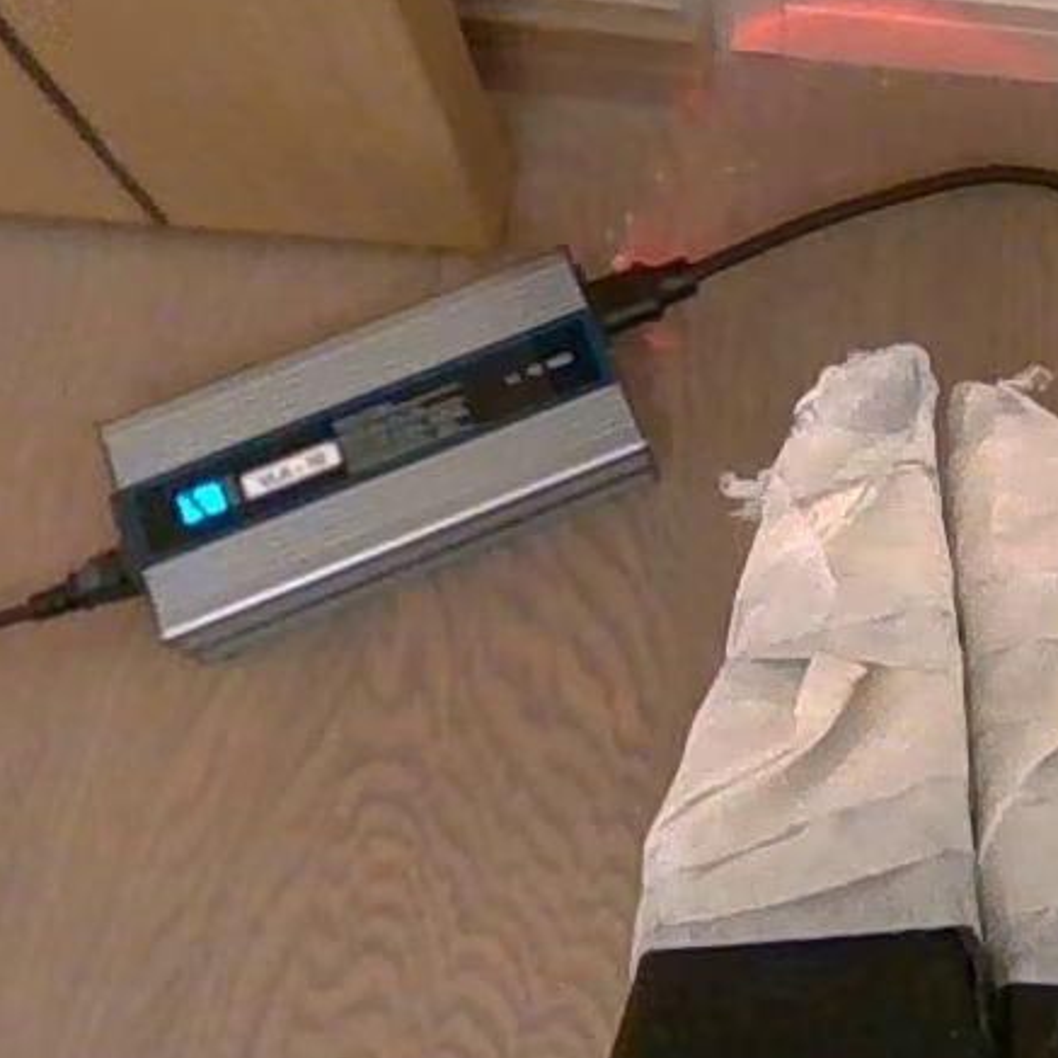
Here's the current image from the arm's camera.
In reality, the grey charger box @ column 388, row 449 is 11.2 cm wide.
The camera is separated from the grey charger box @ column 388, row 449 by 70.8 cm.
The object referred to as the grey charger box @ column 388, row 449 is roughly 22.7 cm long.
